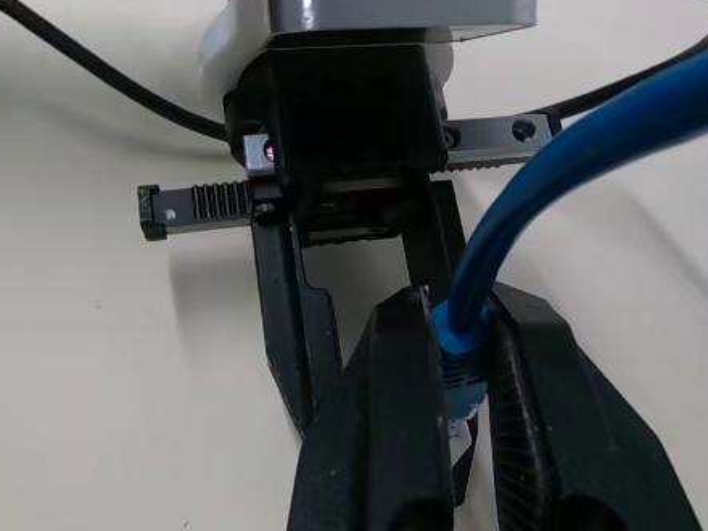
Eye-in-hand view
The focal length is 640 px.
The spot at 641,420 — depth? Around 6.7cm
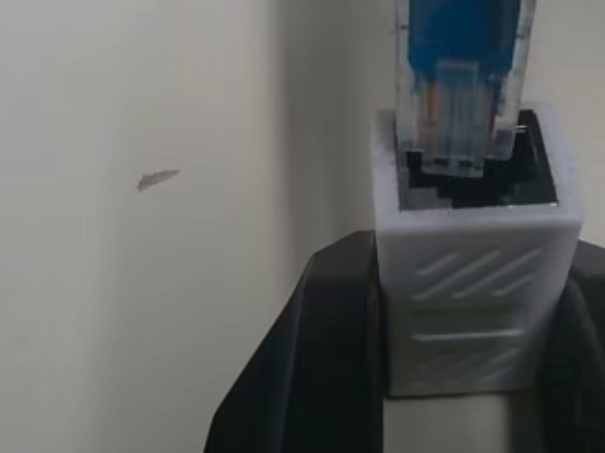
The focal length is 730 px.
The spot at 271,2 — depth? Around 13.9cm
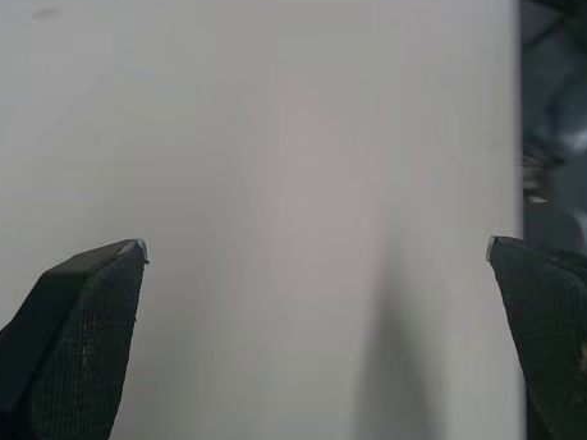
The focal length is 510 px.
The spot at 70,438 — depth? Around 6.5cm
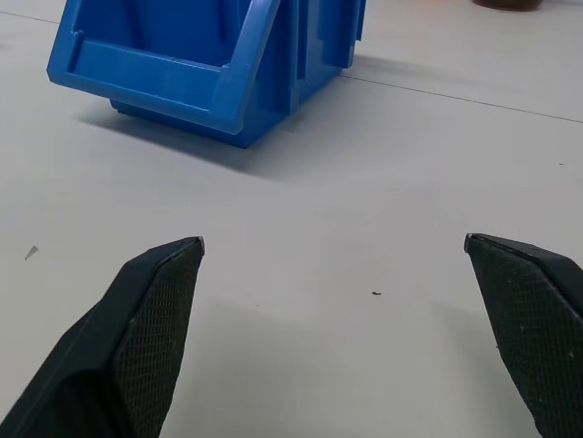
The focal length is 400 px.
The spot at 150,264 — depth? Around 7.7cm
